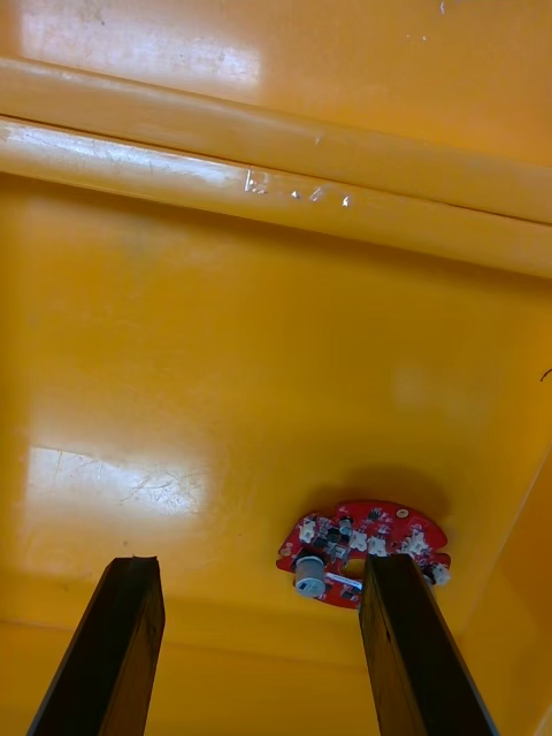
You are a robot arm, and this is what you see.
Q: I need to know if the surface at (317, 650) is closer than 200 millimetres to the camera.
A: no
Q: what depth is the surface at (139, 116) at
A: around 129 millimetres
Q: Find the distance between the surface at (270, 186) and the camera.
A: around 134 millimetres
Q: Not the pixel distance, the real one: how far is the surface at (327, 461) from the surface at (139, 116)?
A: around 180 millimetres
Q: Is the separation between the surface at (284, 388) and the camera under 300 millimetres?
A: yes
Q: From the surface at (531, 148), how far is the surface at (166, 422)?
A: around 207 millimetres
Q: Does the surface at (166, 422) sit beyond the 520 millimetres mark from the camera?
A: no
